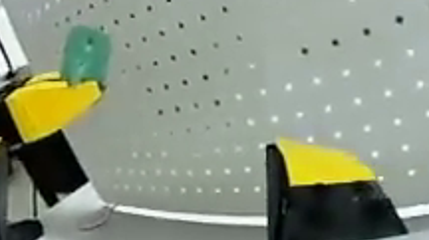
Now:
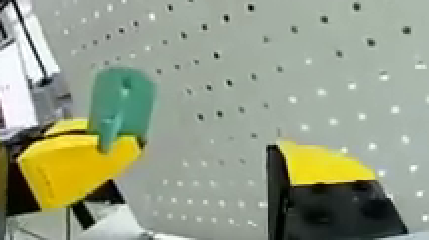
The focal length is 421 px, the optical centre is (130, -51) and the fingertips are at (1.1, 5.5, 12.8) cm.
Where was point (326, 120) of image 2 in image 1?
[266, 87]
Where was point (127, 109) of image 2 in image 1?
[89, 59]
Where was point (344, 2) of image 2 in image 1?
out of view
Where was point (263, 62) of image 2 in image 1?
[206, 37]
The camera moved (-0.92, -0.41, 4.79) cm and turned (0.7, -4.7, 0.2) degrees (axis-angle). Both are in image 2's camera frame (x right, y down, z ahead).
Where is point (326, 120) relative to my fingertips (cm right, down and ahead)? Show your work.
Match in image 1: (266, 87)
Lens distortion: too large to triangulate
Depth: about 26.3 cm
Right of the camera: about 14.2 cm
Down from the camera: about 12.4 cm
From the fingertips = (right, down, depth) - fingertips = (14.2, 12.4, 26.3) - (1.1, 5.5, 12.8) = (13.1, 6.9, 13.5) cm
Would closing now pinch that exact spot? no
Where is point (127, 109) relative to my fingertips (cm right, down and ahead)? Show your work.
Match in image 1: (89, 59)
Lens distortion: small
Without the rotation = (89, 59) rotated by (-0.7, 4.7, -0.2) degrees = (124, 64)
Shift in y = 64 - 109 = -45 px
Pixels from centre = 64 - (-51) = 115 px
Depth = (focal length * move down - pixels from centre * move ahead) / shift = (421 * (-0.41) - 115 * 4.79) / (-45) = (-172.61 - 550.85) / (-45) = -723.46 / (-45) = 16.1 cm
Right of the camera: about -0.1 cm
Down from the camera: about 6.5 cm
From the fingertips = (right, down, depth) - fingertips = (-0.1, 6.5, 16.1) - (1.1, 5.5, 12.8) = (-1.2, 1.0, 3.3) cm
Would closing now pinch that exact spot? no
